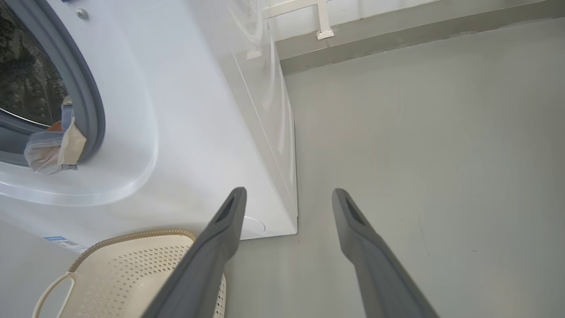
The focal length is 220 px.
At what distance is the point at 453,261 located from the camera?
32.6cm

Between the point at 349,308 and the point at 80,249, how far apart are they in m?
0.59

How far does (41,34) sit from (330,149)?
1.664 ft

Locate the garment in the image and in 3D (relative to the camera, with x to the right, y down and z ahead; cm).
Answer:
(50, 150), at (-28.3, -0.9, 25.5)

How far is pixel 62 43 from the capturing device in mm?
182

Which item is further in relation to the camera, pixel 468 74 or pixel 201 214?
pixel 468 74

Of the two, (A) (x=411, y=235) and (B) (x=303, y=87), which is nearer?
(A) (x=411, y=235)

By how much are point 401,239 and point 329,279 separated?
5.59 inches

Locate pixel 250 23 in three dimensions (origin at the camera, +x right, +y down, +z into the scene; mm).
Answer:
(-43, -183, 293)

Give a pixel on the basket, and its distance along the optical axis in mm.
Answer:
(133,265), 430 mm

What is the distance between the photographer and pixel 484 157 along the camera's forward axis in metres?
0.42

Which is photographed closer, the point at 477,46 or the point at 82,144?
the point at 82,144

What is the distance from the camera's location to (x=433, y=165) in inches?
17.40

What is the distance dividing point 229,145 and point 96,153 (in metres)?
0.19

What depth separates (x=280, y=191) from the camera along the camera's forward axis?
1.053 ft

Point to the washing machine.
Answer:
(198, 111)

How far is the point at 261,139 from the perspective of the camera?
0.855 ft

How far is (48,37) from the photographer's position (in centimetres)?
17.8

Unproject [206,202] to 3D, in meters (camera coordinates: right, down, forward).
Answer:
(-0.114, 0.067, 0.330)

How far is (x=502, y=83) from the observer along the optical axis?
1.718ft
